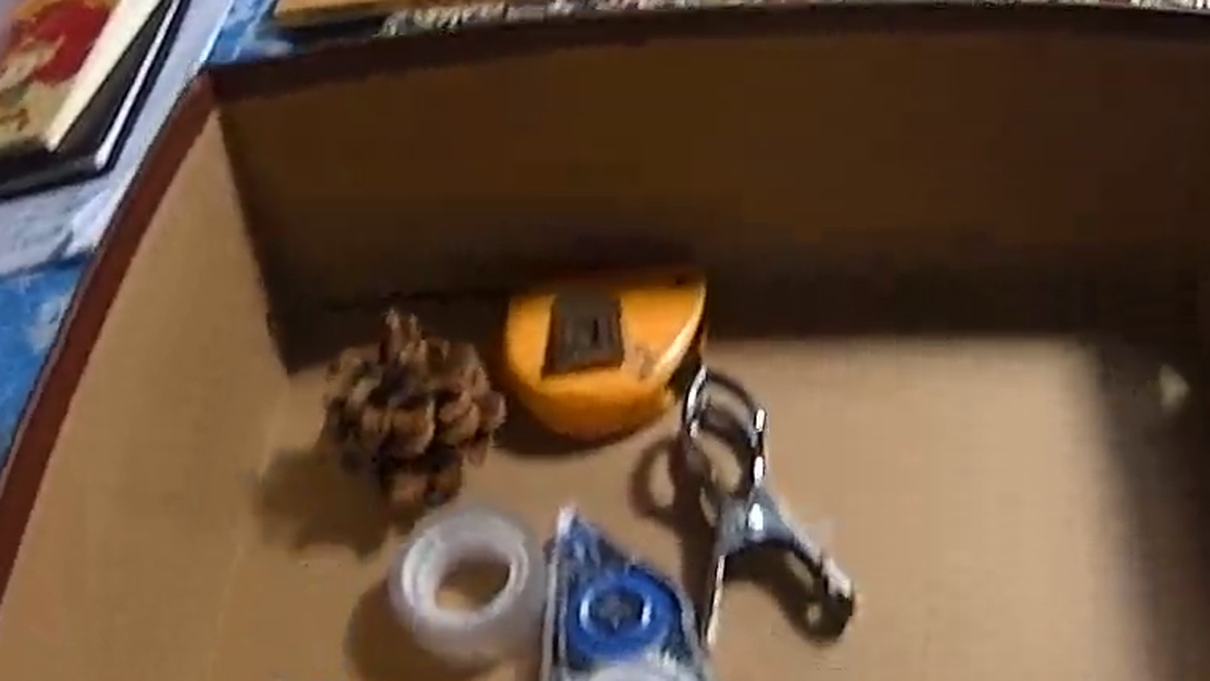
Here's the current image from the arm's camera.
What's the straight distance from the orange rounded tape measure at (601, 348) over to the metal key clip at (744, 507)? Measure in cm. Reply in plain English.
Best guess: 6.5 cm.
will need to grip the brown pine cone at (419, 411), how wide is it
Measure in cm. Reply in plain English.
Just about 5.0 cm.
